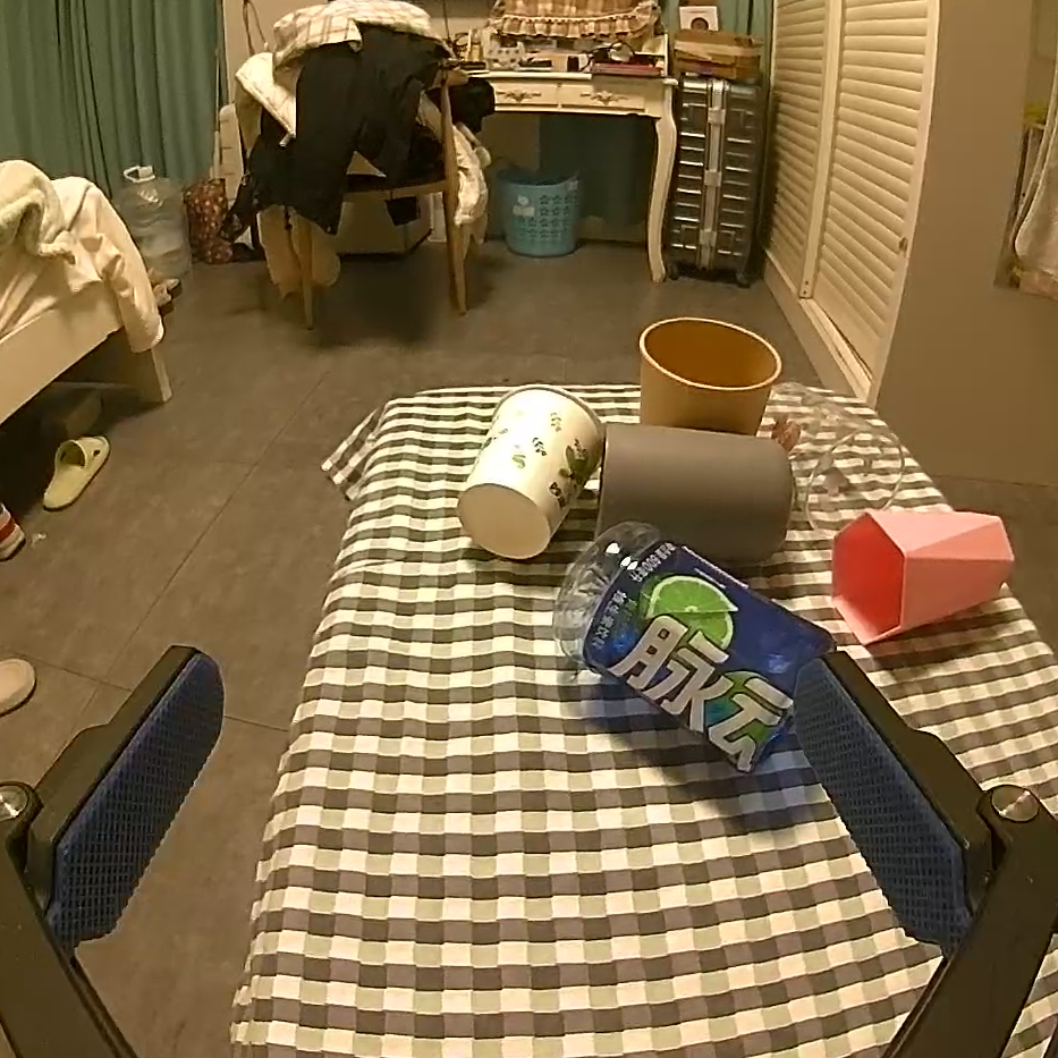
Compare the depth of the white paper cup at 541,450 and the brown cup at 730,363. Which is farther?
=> The brown cup
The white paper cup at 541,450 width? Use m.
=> Approx. 0.06 m
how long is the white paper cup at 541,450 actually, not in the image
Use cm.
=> Approx. 10 cm
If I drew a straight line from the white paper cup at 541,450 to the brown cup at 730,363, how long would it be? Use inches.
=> Approx. 6 in
